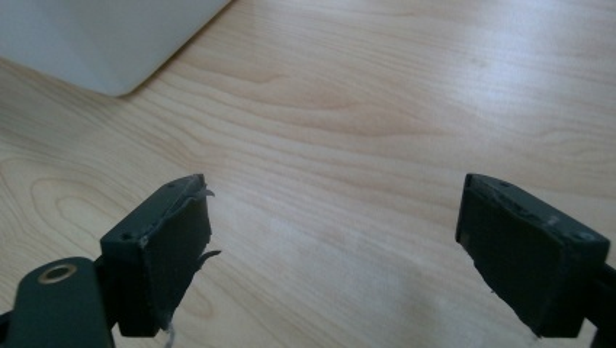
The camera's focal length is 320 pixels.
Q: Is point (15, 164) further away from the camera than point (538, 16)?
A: no
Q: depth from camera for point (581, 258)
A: 2.4 in
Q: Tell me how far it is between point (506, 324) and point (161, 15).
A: 9.1 in
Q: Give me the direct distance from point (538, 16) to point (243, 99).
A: 8.0 in
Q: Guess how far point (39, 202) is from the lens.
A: 6.2 in
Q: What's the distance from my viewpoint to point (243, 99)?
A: 7.4 in
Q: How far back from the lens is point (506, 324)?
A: 4.5 in
